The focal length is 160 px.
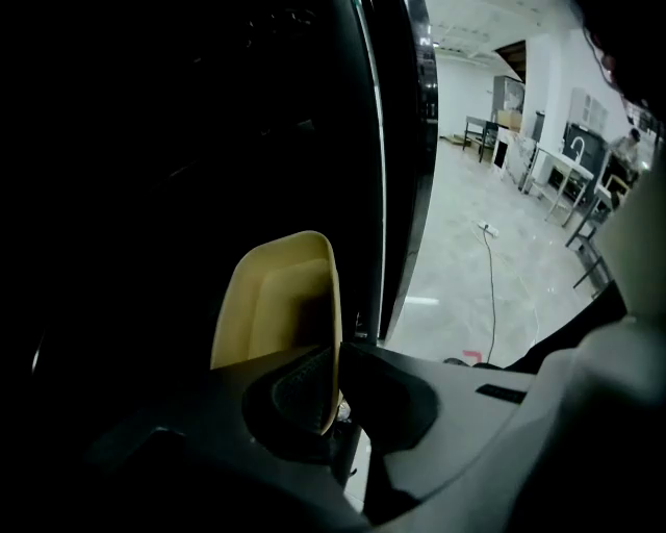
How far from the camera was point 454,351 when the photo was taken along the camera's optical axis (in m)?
0.615

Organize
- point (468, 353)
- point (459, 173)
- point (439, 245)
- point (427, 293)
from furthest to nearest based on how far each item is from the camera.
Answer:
point (459, 173), point (439, 245), point (427, 293), point (468, 353)

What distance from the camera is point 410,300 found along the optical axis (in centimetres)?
84.5

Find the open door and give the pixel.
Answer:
(401, 157)

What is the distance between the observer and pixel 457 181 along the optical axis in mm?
1654

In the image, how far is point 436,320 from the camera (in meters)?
0.739

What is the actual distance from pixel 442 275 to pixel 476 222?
800 millimetres

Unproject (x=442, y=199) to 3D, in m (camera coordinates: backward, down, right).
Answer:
(-1.440, -0.731, 1.187)

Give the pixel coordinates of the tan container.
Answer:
[276,303]

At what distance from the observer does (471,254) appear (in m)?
0.940

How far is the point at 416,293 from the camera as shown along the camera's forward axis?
2.845 feet

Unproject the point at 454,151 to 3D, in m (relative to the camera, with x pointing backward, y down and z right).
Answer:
(-2.556, -2.600, 2.717)

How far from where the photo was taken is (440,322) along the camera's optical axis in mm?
727

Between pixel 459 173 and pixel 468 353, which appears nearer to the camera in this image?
pixel 468 353

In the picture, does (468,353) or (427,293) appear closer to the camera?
(468,353)

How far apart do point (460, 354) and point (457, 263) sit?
0.608 metres

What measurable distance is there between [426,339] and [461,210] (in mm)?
1360

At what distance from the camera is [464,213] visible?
1.234 m

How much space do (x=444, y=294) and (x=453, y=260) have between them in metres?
0.298
